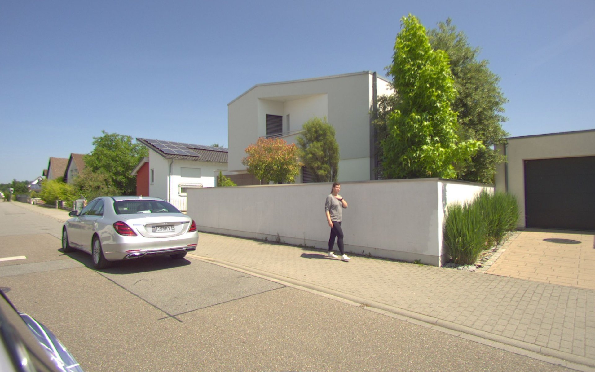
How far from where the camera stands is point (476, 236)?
6088mm

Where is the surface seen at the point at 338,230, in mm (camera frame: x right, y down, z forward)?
(1022, 995, 6946)

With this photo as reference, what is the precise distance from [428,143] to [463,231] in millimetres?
1897

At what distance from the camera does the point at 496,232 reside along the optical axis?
6250mm

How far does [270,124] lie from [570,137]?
41.8ft

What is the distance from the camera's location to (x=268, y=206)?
979 cm

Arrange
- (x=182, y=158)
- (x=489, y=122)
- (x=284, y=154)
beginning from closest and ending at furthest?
1. (x=489, y=122)
2. (x=284, y=154)
3. (x=182, y=158)

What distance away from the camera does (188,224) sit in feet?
19.4

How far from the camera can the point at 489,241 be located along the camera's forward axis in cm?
614

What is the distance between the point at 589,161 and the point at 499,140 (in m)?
2.74

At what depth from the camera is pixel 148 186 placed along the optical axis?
86.9 ft

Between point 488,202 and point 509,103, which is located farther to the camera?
point 509,103

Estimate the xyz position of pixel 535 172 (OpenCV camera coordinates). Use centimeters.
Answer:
(802, -39, 1020)

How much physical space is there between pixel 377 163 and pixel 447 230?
5809mm

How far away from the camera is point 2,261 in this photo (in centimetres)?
749

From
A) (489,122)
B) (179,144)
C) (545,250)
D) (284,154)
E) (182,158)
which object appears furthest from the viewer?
(179,144)

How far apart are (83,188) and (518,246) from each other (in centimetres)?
3678

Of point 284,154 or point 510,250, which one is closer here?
point 510,250

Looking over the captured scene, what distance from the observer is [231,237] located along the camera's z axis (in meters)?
10.9

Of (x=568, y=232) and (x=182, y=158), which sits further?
(x=182, y=158)

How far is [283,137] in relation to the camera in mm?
17542

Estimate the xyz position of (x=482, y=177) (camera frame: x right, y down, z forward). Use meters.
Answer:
(5.80, -0.22, 9.44)

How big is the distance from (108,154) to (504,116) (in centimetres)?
4408
